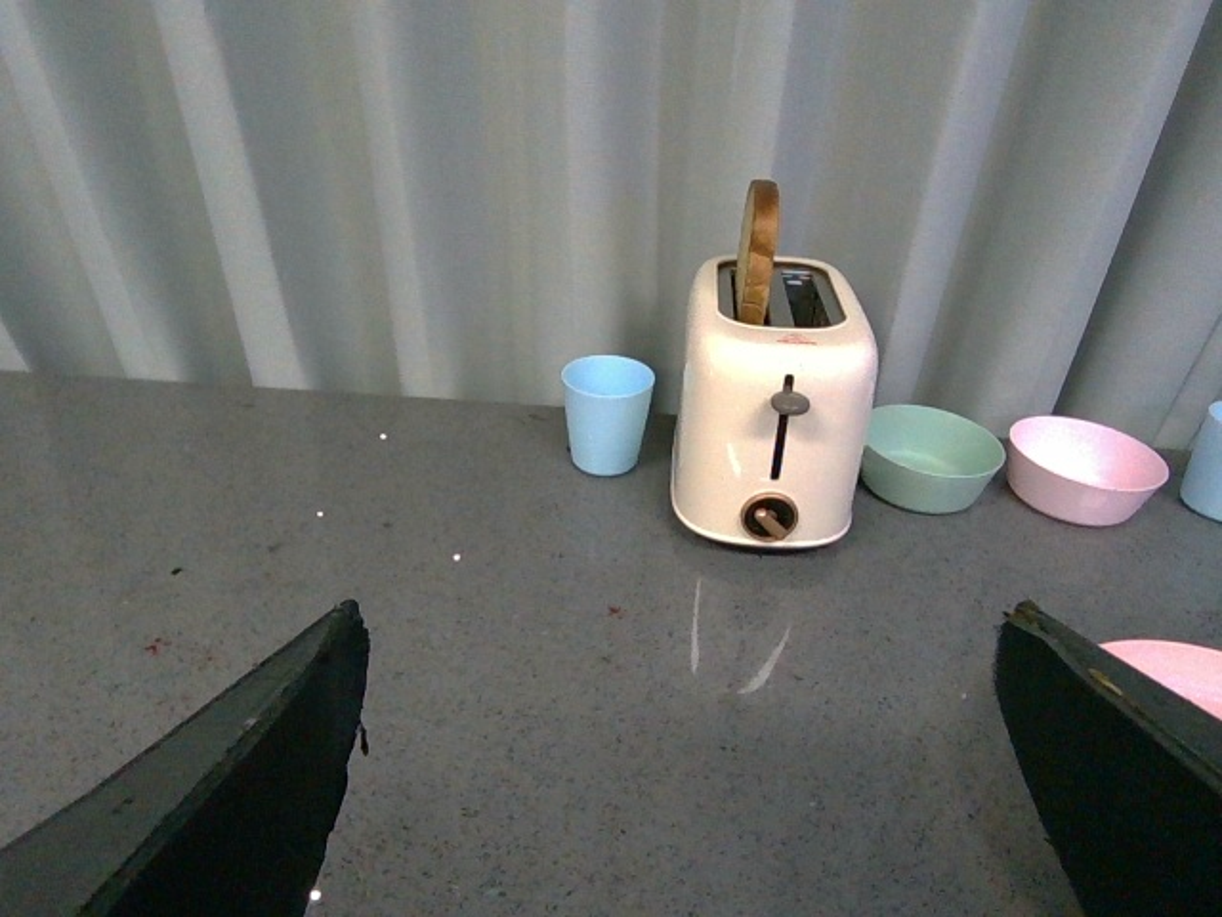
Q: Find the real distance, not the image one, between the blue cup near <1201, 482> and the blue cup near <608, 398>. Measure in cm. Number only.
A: 50.4
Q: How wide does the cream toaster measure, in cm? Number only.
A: 12.6
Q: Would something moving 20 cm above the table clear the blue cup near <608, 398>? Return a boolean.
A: True
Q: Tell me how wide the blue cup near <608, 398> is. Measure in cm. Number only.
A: 6.6
